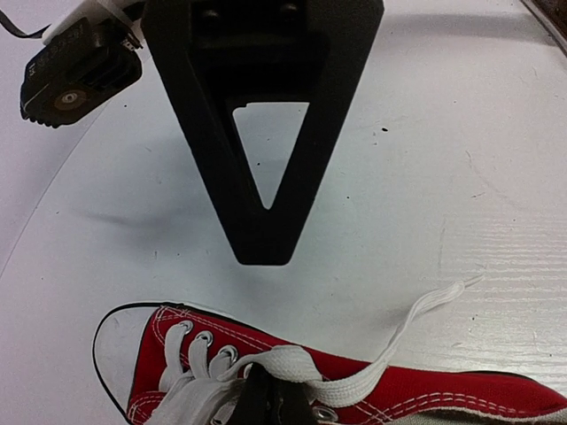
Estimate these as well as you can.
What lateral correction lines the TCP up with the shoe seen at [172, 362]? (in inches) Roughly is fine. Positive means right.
-2

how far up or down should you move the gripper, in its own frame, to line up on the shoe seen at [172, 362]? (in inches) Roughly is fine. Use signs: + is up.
-1

